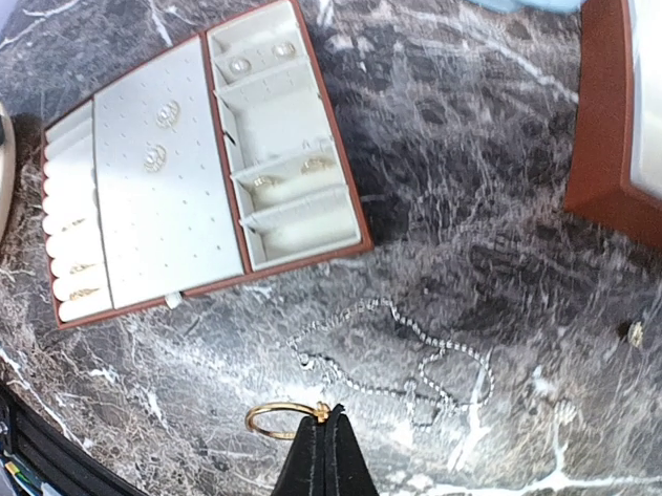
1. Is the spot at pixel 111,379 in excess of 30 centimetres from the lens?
No
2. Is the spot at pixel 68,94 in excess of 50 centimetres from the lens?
No
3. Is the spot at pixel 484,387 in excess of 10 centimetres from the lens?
Yes
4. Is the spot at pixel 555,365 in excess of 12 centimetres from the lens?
Yes
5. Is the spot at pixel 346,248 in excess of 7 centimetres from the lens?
Yes
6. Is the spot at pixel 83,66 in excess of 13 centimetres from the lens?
Yes
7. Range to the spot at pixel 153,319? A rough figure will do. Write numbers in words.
Twenty centimetres
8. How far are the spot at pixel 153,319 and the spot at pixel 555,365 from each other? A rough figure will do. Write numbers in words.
Twenty-three centimetres
